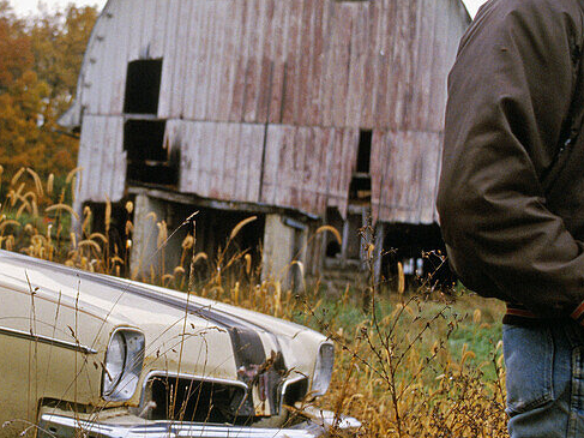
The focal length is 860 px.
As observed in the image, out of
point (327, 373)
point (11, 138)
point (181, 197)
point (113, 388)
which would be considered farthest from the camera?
point (11, 138)

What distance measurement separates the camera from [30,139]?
30.8 meters

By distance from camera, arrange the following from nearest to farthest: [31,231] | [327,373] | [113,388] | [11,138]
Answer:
[113,388]
[327,373]
[31,231]
[11,138]

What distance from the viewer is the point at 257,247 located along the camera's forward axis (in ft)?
49.4

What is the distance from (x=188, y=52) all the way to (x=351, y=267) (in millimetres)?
5184

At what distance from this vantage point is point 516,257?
1.80m

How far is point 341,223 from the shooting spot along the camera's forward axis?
1668 centimetres

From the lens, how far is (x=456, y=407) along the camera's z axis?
348cm

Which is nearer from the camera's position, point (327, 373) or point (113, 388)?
point (113, 388)

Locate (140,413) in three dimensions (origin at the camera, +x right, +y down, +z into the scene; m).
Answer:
(-0.48, 0.61, 2.72)

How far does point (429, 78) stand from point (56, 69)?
27.3 meters

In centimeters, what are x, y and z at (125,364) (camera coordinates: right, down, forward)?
(-54, 47, 277)

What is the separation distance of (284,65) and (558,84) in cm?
1443

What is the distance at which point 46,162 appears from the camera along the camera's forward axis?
3074 centimetres

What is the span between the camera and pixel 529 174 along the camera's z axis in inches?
72.3

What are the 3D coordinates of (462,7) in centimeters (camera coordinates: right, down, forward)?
(295, -374, 1575)

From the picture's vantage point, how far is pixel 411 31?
15796 millimetres

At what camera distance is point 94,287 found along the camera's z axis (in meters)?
3.09

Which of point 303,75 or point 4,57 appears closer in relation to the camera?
point 303,75

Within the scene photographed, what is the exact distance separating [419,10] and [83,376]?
14084mm

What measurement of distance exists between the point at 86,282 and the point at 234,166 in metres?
13.1

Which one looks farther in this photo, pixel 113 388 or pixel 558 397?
pixel 113 388

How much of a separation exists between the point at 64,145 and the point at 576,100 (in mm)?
32289
